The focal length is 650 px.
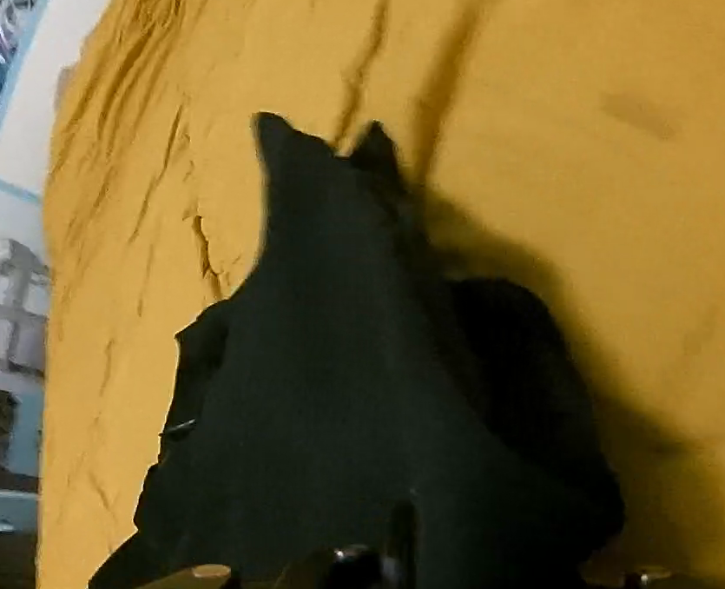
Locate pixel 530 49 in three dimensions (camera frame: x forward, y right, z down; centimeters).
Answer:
(26.7, 7.0, -11.0)

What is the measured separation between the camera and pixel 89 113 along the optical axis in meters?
1.60

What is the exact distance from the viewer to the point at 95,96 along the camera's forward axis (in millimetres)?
1581

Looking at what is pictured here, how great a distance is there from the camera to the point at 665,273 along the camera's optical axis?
174 mm

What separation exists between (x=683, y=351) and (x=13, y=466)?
258.8cm

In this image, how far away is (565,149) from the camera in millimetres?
228

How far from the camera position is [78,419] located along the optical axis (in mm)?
1048

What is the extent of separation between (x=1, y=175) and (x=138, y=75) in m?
0.88

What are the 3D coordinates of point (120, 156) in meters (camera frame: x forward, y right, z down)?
(1.533, -0.607, -0.352)

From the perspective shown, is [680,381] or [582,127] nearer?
[680,381]

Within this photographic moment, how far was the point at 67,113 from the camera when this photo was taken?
1.67 metres

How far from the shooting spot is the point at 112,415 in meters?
0.82

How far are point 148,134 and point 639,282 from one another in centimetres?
131.6

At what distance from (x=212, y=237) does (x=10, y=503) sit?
1.21 m

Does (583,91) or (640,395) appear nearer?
(640,395)

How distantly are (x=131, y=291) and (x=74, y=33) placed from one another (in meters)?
1.31

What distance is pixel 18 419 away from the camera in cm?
212.6

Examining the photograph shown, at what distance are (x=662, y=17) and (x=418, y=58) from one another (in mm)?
175

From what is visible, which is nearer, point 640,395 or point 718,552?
point 718,552

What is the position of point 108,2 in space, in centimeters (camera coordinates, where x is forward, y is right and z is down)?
(175.1, -79.0, -90.2)

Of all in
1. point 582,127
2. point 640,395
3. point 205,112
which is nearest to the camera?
point 640,395

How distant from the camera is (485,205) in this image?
0.26 meters

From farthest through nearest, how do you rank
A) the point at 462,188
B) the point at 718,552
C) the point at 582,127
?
the point at 462,188 > the point at 582,127 > the point at 718,552
